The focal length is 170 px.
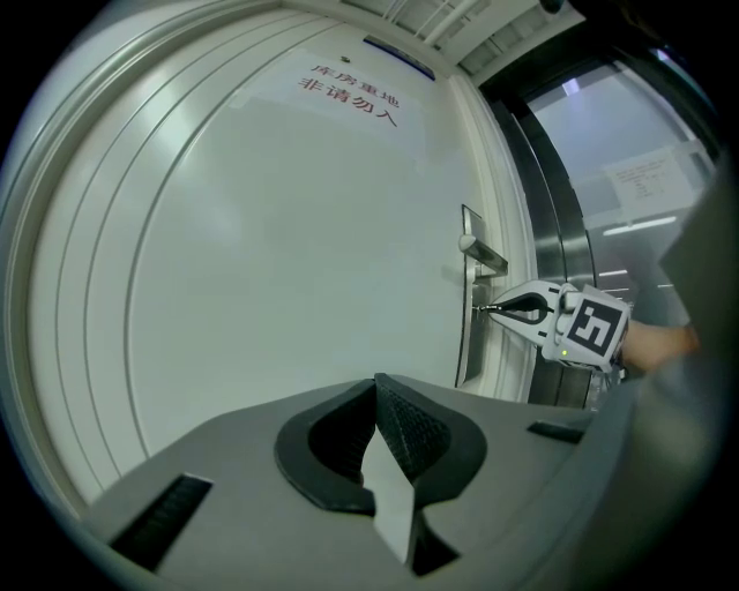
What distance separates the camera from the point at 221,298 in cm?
12.8

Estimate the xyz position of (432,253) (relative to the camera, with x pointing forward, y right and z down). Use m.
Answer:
(0.246, 0.089, -0.060)

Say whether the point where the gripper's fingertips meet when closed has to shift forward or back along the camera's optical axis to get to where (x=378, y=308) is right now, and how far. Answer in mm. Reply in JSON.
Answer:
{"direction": "forward", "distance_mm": 89}

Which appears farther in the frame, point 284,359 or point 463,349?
point 463,349

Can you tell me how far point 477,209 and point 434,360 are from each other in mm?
324

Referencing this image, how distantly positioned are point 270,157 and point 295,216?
83mm

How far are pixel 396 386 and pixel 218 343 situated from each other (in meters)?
0.157

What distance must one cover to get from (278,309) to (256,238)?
7.3 centimetres

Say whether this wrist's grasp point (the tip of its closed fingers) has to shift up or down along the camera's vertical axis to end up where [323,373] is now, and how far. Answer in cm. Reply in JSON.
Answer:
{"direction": "down", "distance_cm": 2.9}

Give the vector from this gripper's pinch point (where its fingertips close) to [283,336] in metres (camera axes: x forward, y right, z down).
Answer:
(0.042, -0.092, -0.013)

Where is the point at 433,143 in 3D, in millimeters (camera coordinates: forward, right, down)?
(281, 126, -310)

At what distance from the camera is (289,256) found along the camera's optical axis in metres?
0.159

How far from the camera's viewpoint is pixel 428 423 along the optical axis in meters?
0.063

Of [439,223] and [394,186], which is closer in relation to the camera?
[394,186]

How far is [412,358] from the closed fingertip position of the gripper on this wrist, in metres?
0.121

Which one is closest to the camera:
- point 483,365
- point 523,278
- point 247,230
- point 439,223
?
point 247,230

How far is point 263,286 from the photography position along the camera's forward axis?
5.79 inches

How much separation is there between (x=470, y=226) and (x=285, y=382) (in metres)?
0.377

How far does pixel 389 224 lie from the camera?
21.5cm

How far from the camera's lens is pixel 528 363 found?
294 millimetres

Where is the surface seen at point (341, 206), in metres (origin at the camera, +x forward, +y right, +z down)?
(0.186, -0.036, -0.102)

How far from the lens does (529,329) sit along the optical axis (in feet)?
0.658

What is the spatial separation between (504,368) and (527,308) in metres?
0.130

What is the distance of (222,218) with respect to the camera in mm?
129

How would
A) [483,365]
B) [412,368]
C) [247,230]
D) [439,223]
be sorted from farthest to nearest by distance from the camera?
[483,365]
[439,223]
[412,368]
[247,230]

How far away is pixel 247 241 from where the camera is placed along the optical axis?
0.141 m

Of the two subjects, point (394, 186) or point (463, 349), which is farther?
point (463, 349)
